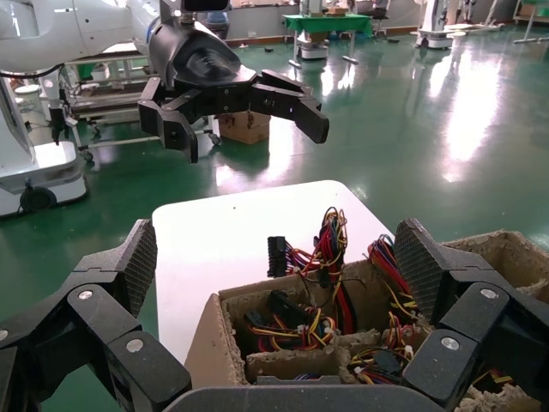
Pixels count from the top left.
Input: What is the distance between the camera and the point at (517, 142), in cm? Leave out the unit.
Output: 292.2
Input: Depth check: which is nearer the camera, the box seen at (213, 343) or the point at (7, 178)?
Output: box seen at (213, 343)
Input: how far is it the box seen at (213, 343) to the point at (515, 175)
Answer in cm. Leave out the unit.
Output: 269.1
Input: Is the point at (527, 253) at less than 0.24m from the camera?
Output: no
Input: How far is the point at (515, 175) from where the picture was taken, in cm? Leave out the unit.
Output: 249.5
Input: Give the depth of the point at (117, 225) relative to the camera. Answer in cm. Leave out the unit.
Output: 195.7
